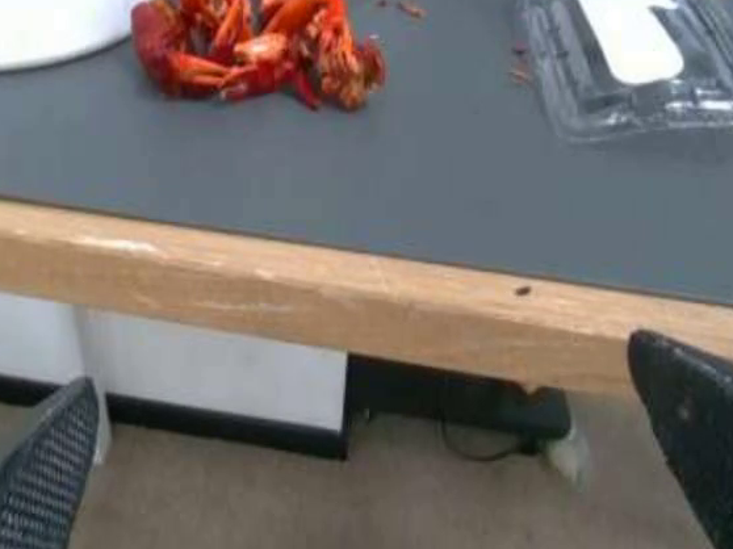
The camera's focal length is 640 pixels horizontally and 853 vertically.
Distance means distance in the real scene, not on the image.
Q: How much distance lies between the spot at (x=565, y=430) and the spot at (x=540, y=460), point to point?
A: About 6.7 cm
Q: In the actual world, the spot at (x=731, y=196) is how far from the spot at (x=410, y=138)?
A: About 14.8 cm
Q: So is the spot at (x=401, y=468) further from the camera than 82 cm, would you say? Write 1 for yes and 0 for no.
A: 1
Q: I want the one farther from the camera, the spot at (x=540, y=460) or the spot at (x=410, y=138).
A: The spot at (x=540, y=460)
